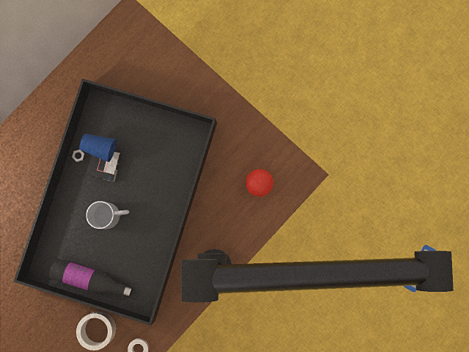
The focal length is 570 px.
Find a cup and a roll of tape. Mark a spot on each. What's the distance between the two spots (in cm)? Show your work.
Cup: at (98, 146), depth ≈ 158.3 cm
Roll of tape: at (83, 336), depth ≈ 160.2 cm
Offset across the image ≈ 53.5 cm
Depth offset = 160.2 - 158.3 = 1.9 cm
Distance = √(offset across the image² + depth offset²) = √(53.5² + 1.9²) = 53.5 cm
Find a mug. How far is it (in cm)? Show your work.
Pixel: (103, 215)
Edges: (87, 209), (117, 221)
Span in the image = √((117 - 87)² + (221 - 209)²) = 32 px
Real span ≈ 9.2 cm
Distance = focal length × real span / span in the image = 570 × 9.2 / 32 = 163.9 cm
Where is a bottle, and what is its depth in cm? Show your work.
Pixel: (86, 279)
Edges: (50, 267), (131, 292)
Span in the image = √((131 - 50)² + (292 - 267)²) = 85 px
Real span ≈ 23.5 cm
Distance = focal length × real span / span in the image = 570 × 23.5 / 85 = 157.6 cm
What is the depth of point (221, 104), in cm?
168.7
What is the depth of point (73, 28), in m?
1.622
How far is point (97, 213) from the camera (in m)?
1.656
